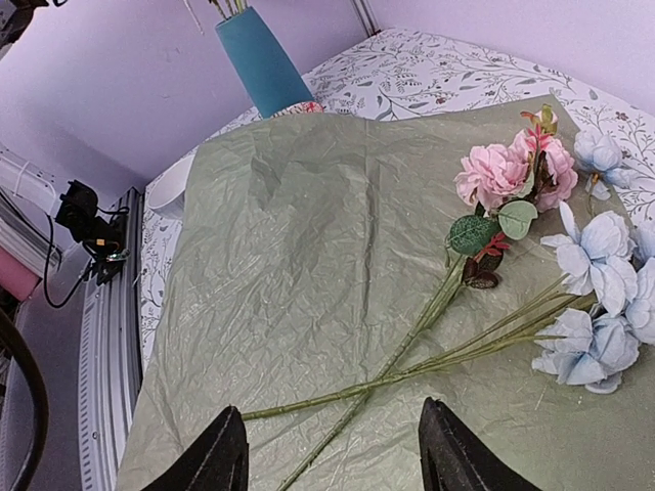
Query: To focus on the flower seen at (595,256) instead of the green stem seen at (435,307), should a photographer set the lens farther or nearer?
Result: nearer
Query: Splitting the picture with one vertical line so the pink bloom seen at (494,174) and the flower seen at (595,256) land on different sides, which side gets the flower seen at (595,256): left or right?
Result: right
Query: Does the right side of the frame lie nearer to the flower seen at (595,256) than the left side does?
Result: yes
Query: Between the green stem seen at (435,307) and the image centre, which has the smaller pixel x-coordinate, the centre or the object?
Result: the centre
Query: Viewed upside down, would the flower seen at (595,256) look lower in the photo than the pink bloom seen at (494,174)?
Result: no
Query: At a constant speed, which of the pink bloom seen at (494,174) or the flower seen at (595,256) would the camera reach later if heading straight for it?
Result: the pink bloom
